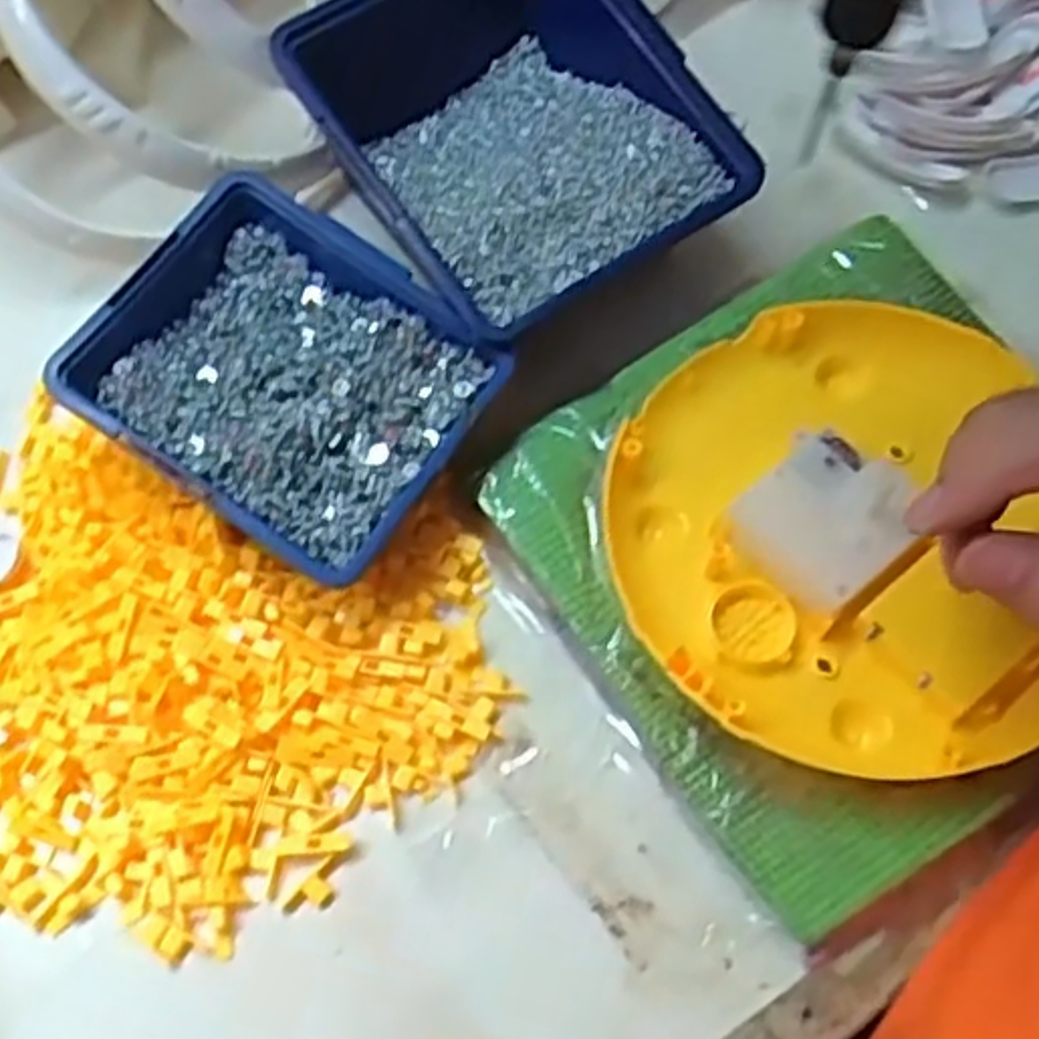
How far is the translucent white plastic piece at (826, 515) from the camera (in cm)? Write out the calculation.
Edge pixels: (893, 460), (773, 584)
Actual size ≈ 6.2 cm
Size in the image = √((893 - 773)² + (584 - 460)²) = 173 px
Focal length ≈ 1120 px
Distance = focal length × actual size / size in the image = 1120 × 6.2 / 173 = 40.1 cm
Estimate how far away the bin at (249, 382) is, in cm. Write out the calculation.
Edge pixels: (137, 267), (435, 478)
Actual size ≈ 14.1 cm
Size in the image = √((435 - 137)² + (478 - 267)²) = 365 px
Distance = focal length × actual size / size in the image = 1120 × 14.1 / 365 = 43.3 cm
